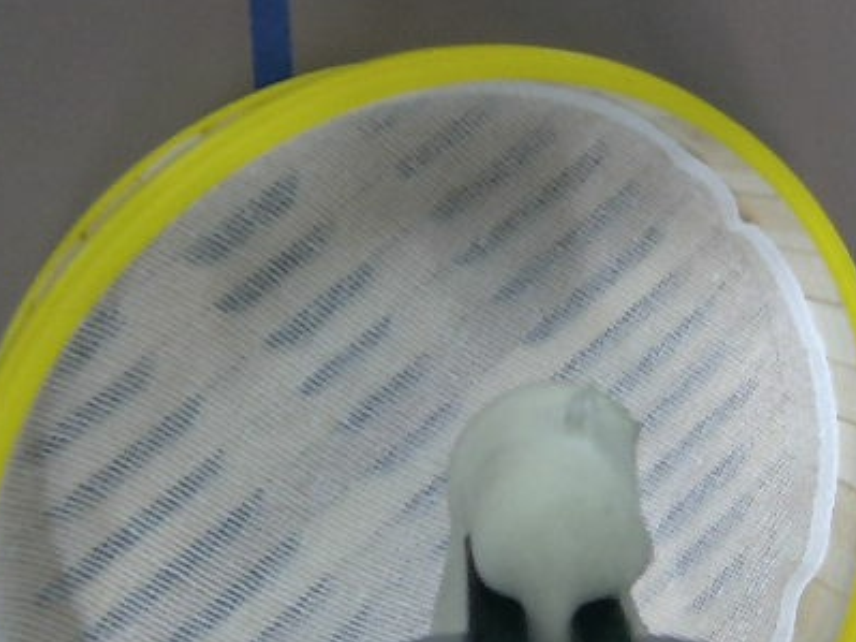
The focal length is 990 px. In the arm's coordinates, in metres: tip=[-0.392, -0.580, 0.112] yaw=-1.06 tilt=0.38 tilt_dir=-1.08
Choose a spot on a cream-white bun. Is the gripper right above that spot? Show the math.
Cream-white bun: at (545, 499)
Going straight down, the gripper lands at: (363, 427)
Offset right in the image ≈ -0.003 m
Offset up in the image ≈ 0.020 m, after correcting for the viewing angle (in raw pixels, the point is below the landing spot)
Image right, in the arm's axes = (cos(yaw), sin(yaw)) = (cos(-1.06), sin(-1.06)) = (0.489, -0.872)
Image up, in the arm's axes = (-sin(yaw), cos(yaw)) = (0.872, 0.489)
Move = offset right × image right + offset up × image up = -0.003 × (0.489, -0.872) + 0.020 × (0.872, 0.489) = (0.016, 0.012) m
New position = tip + move = (-0.392, -0.580) + (0.016, 0.012) = (-0.376, -0.568) m
Distance to move = √(0.016² + 0.012²) = 0.02000 m
Lined up (within 0.02 m)? 0.02000 ≥ 0.02, so no
